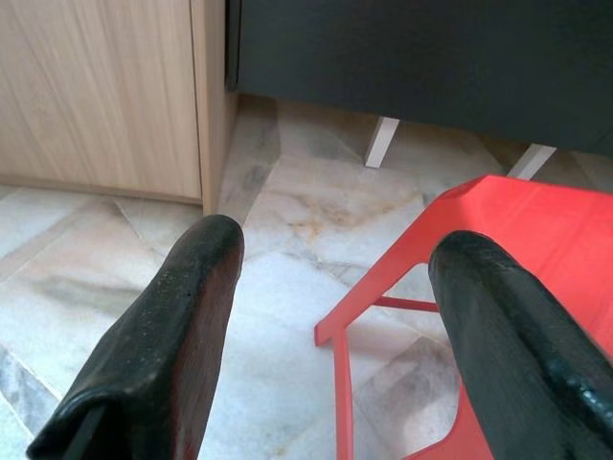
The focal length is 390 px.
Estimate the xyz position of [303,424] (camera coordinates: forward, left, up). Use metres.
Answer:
(0.602, 0.011, -0.310)

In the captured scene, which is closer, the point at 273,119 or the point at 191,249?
the point at 191,249

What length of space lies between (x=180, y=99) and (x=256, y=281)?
0.353 m

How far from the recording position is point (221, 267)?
81mm

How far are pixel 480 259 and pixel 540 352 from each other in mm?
27

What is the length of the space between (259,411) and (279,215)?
40.2cm

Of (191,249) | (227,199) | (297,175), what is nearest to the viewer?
(191,249)

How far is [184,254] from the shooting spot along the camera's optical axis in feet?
0.258

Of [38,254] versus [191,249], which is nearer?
[191,249]

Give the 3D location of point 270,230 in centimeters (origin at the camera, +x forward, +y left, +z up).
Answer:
(82.0, 8.4, -0.8)

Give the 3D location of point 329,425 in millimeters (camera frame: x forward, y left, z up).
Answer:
(607, -30, -314)

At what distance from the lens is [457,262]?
0.091 metres

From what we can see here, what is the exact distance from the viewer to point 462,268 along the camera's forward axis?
8.8 cm

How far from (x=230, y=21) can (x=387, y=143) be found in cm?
46.1

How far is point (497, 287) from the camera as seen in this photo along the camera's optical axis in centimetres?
7.4

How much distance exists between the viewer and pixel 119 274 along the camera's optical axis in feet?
2.289

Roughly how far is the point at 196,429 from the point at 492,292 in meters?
0.061

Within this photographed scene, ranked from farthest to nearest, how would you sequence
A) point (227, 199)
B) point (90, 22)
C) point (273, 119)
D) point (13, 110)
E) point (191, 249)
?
point (273, 119) > point (227, 199) > point (13, 110) > point (90, 22) > point (191, 249)

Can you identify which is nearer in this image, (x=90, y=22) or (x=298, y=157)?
(x=90, y=22)

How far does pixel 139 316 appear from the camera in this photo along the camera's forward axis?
6.1cm

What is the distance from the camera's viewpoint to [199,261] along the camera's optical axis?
7.6 cm

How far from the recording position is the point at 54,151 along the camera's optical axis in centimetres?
63.4

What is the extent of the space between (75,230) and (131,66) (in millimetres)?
377
